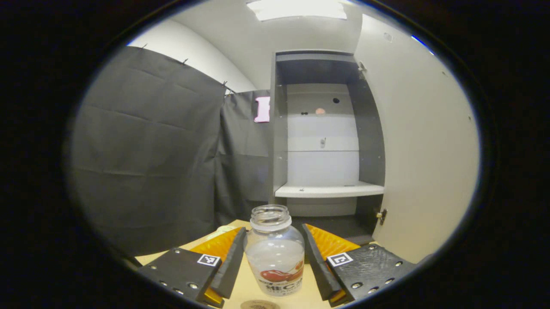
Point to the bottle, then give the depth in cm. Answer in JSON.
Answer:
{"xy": [275, 253], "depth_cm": 9.7}

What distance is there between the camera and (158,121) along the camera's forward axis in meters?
0.636

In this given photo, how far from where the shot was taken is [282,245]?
10.5 centimetres

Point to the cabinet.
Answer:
(322, 128)

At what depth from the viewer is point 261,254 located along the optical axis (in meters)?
0.097
